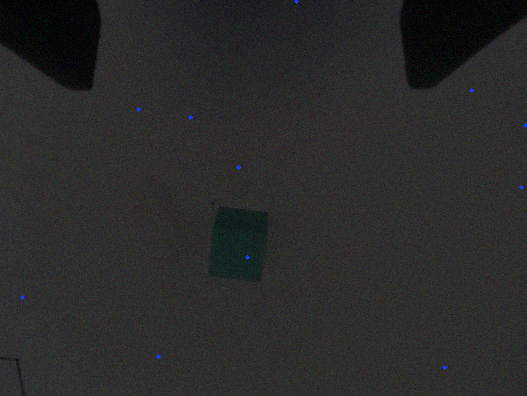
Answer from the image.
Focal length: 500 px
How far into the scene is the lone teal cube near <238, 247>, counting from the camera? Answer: The image puts the lone teal cube near <238, 247> at a depth of 36.0 centimetres.
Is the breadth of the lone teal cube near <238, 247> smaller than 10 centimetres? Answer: Yes.
